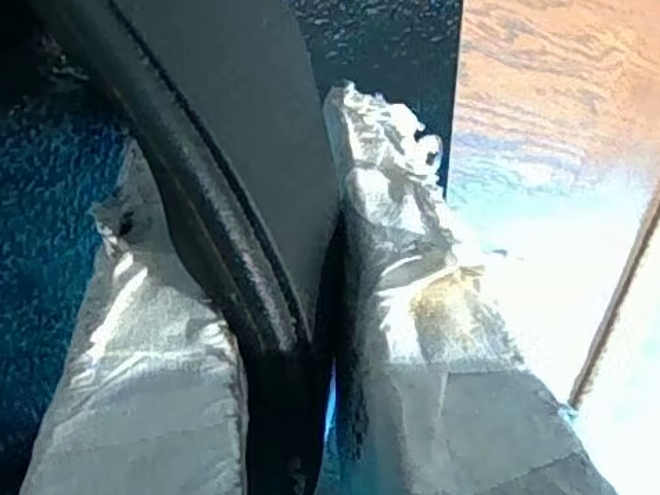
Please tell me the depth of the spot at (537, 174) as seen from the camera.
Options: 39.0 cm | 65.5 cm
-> 65.5 cm
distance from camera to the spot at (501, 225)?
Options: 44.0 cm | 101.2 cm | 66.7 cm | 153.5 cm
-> 66.7 cm
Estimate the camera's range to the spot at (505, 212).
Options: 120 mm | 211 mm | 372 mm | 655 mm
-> 655 mm
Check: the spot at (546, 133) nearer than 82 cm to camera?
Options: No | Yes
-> Yes
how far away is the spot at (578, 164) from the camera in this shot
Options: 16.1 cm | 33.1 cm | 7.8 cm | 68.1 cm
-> 68.1 cm
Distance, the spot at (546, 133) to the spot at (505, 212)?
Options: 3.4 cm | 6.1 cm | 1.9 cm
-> 6.1 cm
